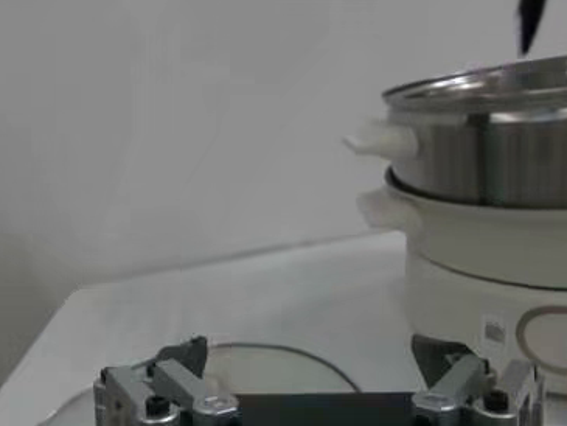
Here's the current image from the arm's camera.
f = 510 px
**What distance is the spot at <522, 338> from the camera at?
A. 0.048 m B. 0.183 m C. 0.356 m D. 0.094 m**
C

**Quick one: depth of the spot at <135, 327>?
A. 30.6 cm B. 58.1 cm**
B

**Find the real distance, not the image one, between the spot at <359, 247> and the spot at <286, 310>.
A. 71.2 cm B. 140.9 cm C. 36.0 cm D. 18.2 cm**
D

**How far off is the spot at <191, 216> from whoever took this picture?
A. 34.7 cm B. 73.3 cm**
B

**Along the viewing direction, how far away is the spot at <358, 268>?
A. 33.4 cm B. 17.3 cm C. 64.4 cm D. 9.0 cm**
C

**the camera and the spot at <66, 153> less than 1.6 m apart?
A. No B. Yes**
B

